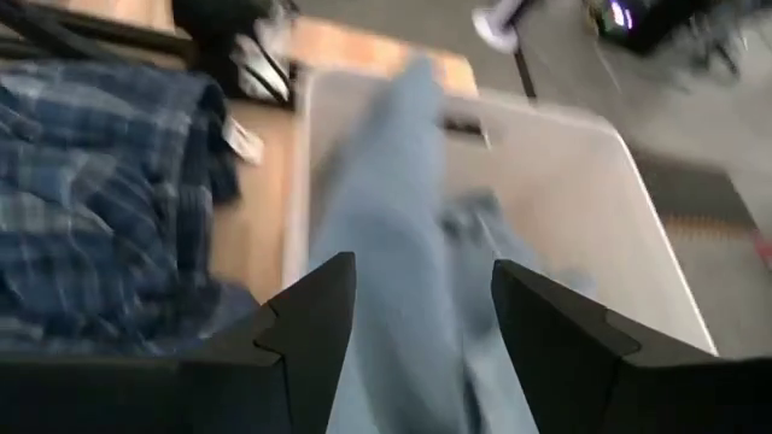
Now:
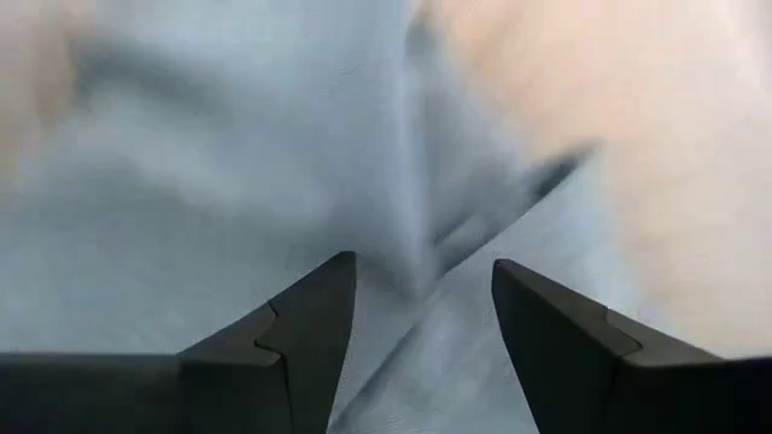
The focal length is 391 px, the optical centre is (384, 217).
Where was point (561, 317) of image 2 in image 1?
on the gripper
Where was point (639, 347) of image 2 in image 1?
on the gripper
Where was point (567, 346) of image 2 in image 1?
on the gripper
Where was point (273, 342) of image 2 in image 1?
on the gripper
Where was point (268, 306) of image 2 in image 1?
on the gripper
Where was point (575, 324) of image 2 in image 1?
on the gripper
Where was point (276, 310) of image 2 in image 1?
on the gripper
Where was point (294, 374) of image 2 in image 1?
on the gripper
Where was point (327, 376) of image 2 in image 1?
on the gripper
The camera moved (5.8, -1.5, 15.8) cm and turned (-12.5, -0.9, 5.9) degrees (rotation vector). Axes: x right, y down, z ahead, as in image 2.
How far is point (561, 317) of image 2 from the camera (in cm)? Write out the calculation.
Same point in image 1: it moves with the camera, so can't triangulate
Depth by eye ≈ 7.3 cm
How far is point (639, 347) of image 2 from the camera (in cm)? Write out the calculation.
Same point in image 1: it moves with the camera, so can't triangulate
Depth by eye ≈ 6.0 cm
